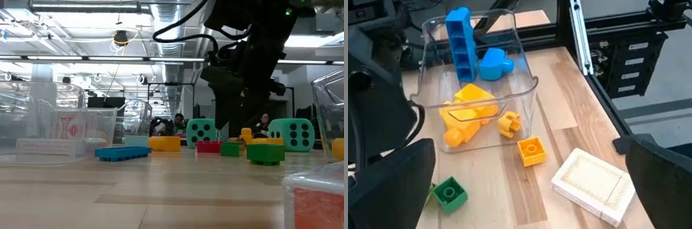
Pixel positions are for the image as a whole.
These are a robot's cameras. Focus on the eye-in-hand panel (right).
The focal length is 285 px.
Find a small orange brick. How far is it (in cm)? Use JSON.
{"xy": [531, 151], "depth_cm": 39.6}
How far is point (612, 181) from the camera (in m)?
0.36
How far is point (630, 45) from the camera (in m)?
0.65
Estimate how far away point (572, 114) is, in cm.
47.3
